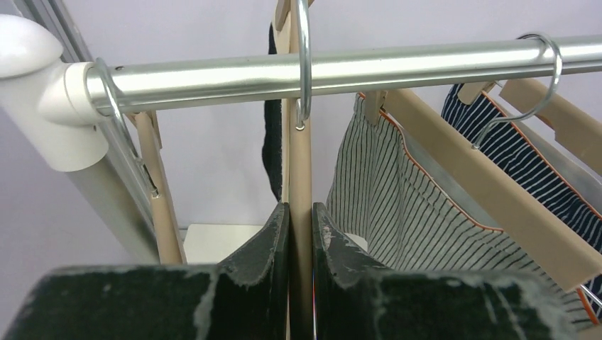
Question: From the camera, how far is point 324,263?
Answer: 7.8 cm

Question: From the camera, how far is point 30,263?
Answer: 36.6 cm

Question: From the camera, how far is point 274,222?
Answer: 11.2 cm

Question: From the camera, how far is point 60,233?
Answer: 41.0 cm

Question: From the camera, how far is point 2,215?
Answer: 32.9 cm

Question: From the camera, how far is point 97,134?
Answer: 14.4 cm

